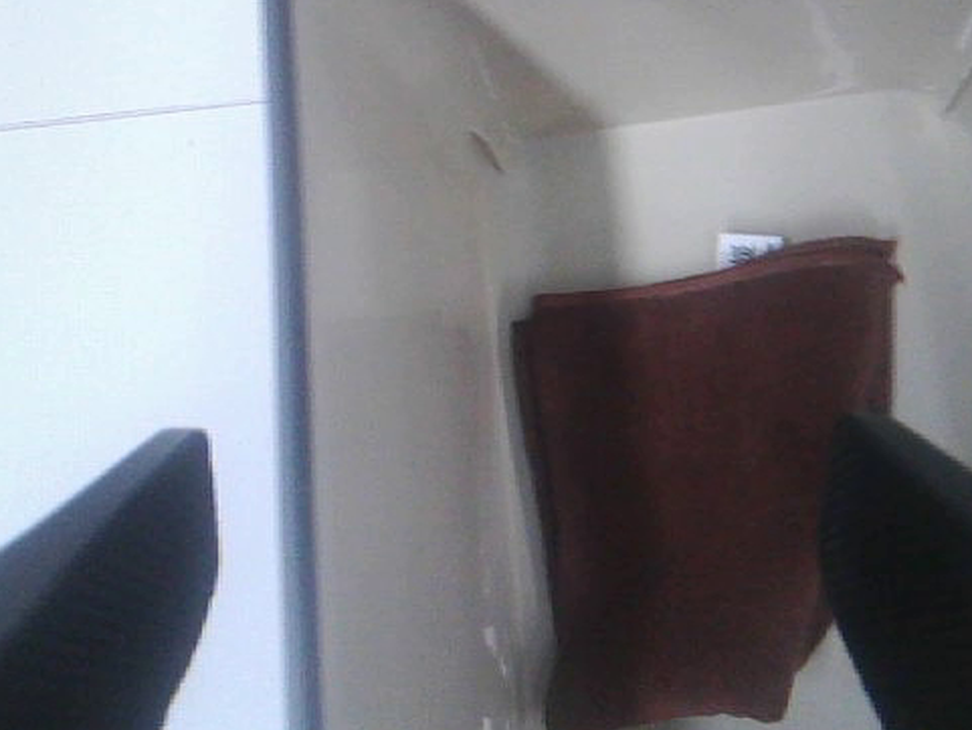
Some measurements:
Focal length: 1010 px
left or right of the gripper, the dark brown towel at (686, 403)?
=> right
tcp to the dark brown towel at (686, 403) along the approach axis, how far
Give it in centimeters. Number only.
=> 25.1
